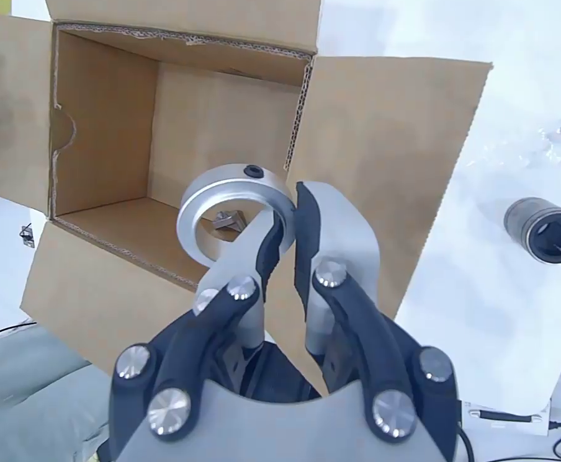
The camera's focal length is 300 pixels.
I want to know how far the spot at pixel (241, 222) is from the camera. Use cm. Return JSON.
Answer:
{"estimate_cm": 43.9}
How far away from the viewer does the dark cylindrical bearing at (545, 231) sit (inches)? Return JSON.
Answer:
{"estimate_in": 10.0}
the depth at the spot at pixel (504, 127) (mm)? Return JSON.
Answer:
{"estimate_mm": 292}
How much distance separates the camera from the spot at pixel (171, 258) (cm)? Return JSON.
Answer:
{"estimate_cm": 35.4}
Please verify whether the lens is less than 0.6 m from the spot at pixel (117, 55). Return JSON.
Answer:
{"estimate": true}
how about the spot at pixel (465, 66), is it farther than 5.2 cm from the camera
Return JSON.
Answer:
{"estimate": true}
